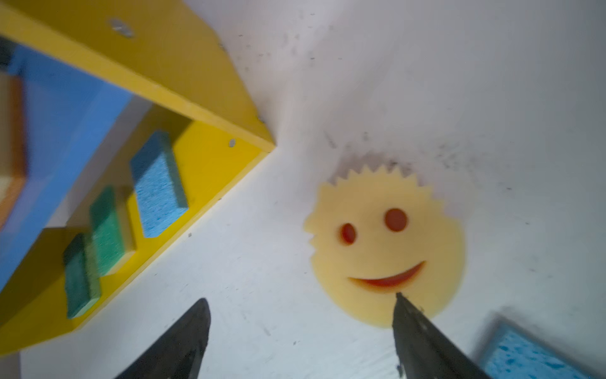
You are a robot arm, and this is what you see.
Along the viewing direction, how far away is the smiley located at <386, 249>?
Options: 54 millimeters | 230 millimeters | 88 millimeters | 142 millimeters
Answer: 142 millimeters
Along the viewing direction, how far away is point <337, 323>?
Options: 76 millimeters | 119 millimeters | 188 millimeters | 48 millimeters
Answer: 188 millimeters
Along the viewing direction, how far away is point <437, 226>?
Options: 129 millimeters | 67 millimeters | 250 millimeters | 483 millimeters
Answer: 129 millimeters
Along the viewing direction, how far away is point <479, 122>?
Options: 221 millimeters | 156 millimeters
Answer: 156 millimeters
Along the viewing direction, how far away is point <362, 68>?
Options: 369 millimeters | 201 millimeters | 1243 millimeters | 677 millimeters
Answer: 201 millimeters
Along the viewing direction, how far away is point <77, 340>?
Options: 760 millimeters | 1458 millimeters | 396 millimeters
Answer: 396 millimeters
